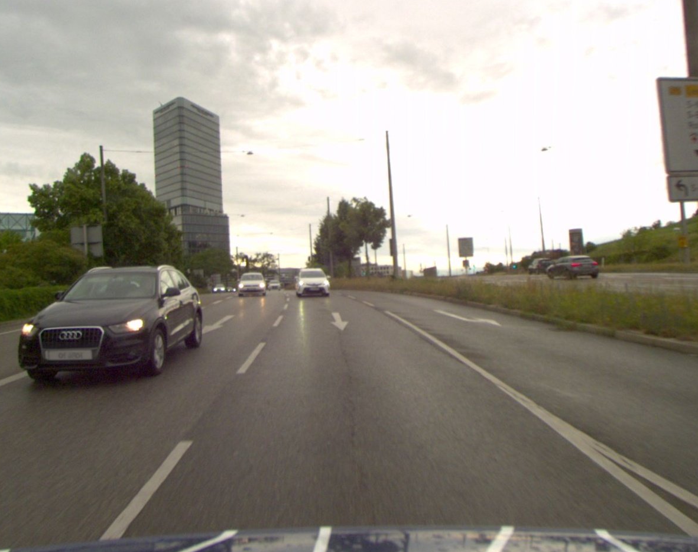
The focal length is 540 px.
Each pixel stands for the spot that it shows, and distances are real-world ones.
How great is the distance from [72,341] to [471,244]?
246 ft

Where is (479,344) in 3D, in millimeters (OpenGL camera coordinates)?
(2519, -1329, -10692)

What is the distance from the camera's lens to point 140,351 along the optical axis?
276 inches

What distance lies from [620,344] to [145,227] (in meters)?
36.7

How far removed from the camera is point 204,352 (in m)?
10.3

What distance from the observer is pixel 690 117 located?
10054 mm

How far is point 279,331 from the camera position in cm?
1341

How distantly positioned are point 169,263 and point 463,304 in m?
55.2

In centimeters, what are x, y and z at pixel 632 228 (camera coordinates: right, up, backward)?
(3264, 558, -6375)

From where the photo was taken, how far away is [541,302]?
50.1 ft

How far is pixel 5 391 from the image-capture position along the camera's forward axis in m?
7.50

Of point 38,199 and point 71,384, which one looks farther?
point 38,199

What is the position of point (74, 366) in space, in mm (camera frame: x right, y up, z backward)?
(-3501, -1143, -6725)

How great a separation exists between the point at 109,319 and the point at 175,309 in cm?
156

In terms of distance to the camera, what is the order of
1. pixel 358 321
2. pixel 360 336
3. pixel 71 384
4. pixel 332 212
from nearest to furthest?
pixel 71 384 → pixel 360 336 → pixel 358 321 → pixel 332 212

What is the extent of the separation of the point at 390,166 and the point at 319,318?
88.9 feet

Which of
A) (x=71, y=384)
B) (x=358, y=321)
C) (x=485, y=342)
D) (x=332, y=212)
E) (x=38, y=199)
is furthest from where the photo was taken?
(x=332, y=212)

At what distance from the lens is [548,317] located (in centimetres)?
1376

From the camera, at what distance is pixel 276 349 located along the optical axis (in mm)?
10379

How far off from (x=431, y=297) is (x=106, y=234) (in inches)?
869

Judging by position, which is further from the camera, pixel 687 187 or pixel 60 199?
pixel 60 199

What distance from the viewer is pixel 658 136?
9.91 meters
